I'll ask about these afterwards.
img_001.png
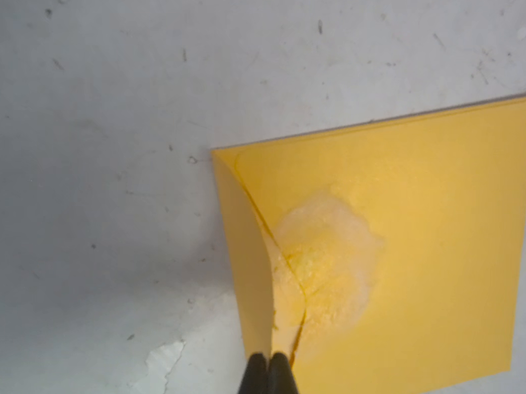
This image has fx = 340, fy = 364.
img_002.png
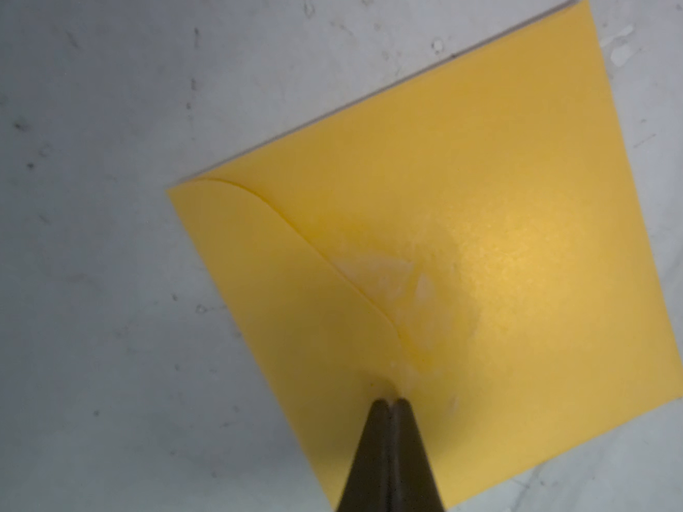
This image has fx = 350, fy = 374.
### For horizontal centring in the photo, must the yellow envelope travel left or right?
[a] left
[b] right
a

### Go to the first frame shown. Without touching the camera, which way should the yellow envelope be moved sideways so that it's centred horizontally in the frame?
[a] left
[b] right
a

